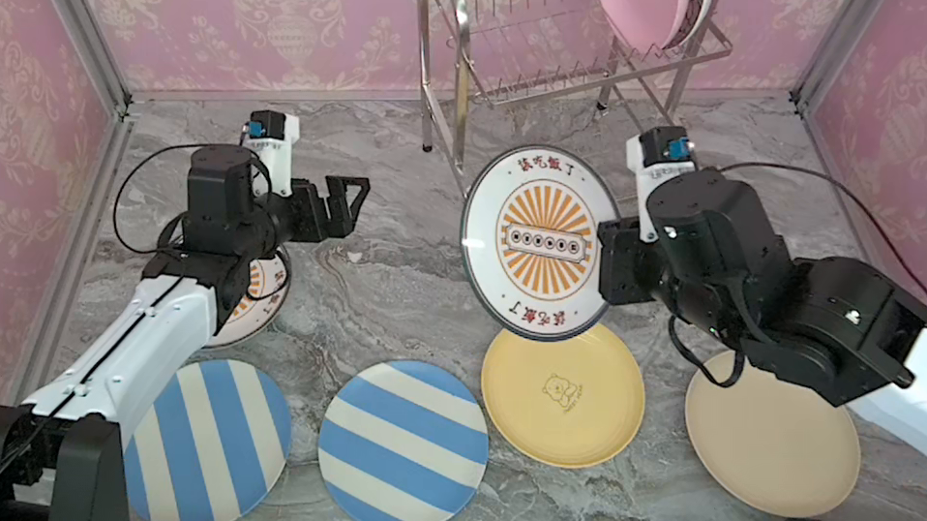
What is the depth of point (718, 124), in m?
1.200
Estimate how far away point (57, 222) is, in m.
1.100
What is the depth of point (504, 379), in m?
0.913
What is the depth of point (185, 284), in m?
0.612
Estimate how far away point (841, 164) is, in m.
1.185
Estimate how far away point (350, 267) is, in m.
1.022
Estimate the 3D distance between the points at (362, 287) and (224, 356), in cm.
20.2
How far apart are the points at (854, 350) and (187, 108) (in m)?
1.057
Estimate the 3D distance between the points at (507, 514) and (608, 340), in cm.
25.0
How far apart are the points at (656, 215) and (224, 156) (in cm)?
40.8
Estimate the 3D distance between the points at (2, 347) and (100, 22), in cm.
51.4
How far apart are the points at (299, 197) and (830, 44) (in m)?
0.916
